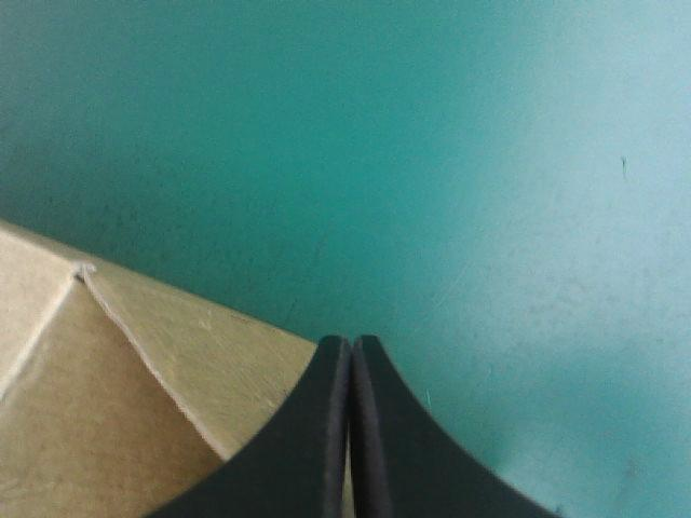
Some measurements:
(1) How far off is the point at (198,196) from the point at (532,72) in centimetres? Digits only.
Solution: 23.8
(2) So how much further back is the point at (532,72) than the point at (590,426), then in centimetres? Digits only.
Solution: 5.0
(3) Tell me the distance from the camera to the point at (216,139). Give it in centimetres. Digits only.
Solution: 39.5
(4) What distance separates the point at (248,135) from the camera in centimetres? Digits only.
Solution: 38.2
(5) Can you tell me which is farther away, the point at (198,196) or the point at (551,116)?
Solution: point at (198,196)
